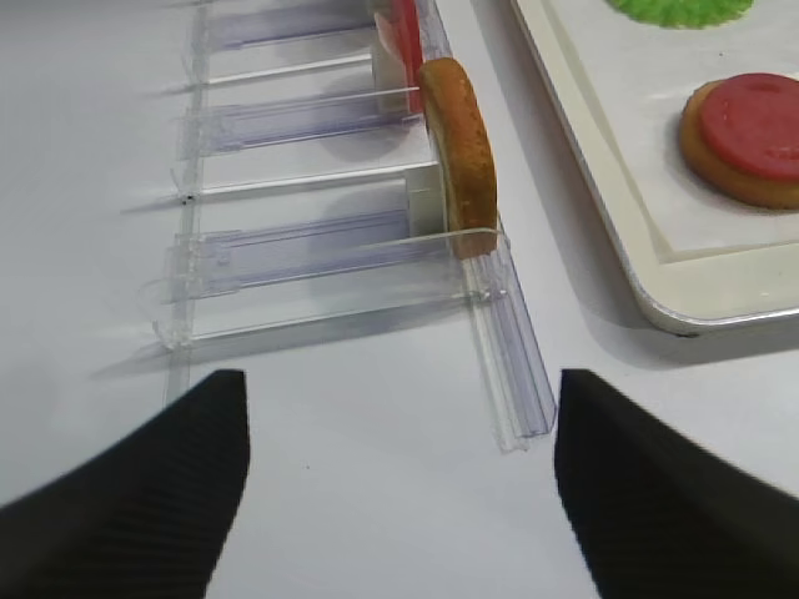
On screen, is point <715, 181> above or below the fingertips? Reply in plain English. In the picture, point <715, 181> is above the fingertips.
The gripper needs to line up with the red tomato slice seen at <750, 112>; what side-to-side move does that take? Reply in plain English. That's 8.0 in right.
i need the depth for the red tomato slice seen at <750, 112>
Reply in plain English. 14.0 in.
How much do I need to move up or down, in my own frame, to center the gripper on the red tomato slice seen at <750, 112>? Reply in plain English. Go 1.0 in up.
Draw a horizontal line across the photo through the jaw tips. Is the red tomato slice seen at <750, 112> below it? No.
